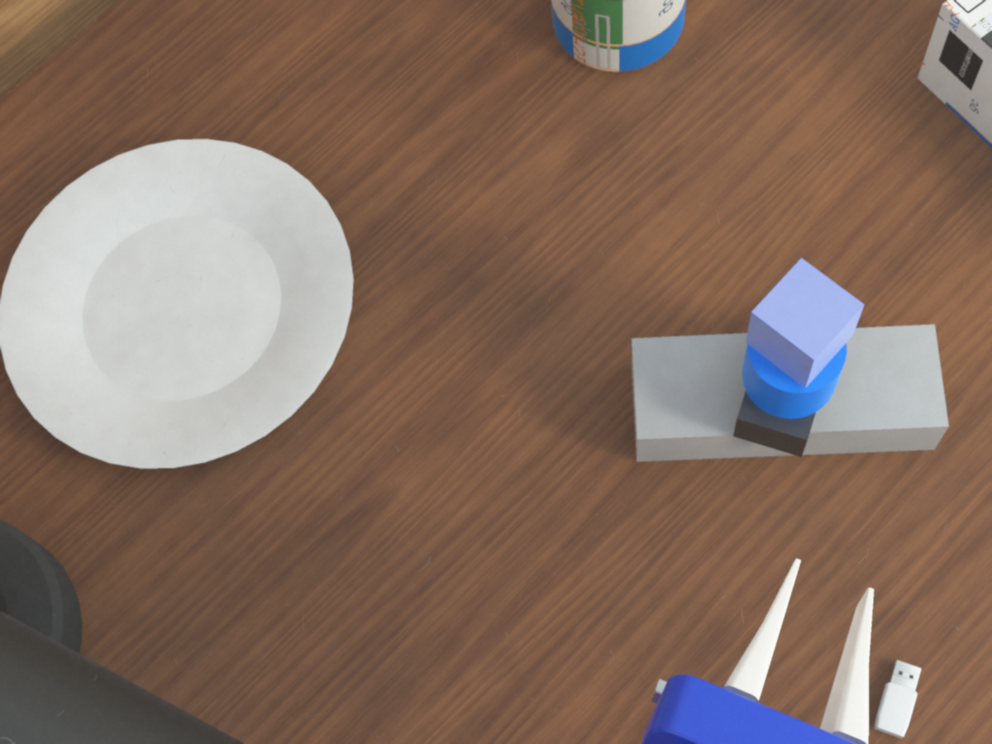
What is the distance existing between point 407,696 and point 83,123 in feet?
1.283

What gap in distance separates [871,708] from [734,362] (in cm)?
18.1

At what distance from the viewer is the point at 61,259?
82.3cm

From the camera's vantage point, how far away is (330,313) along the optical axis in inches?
31.23

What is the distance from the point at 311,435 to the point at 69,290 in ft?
0.537

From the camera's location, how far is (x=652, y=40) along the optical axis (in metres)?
0.822

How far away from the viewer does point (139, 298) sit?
81.8 cm

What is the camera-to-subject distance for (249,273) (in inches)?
32.20

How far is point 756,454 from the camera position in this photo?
756 millimetres

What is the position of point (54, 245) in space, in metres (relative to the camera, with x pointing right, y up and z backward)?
(-0.247, 0.071, -0.824)

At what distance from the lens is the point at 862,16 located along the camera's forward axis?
33.50 inches

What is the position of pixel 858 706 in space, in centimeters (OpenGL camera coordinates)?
(13.7, -12.6, -55.5)

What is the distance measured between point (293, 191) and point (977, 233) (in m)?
0.375

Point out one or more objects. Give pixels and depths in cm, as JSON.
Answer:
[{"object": "cube", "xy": [803, 322], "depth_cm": 64.4}, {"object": "plug", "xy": [898, 700], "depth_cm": 70.2}]

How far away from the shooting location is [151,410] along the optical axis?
31.07 inches

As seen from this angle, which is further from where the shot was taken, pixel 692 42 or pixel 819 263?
pixel 692 42

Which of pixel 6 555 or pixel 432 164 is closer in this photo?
pixel 6 555
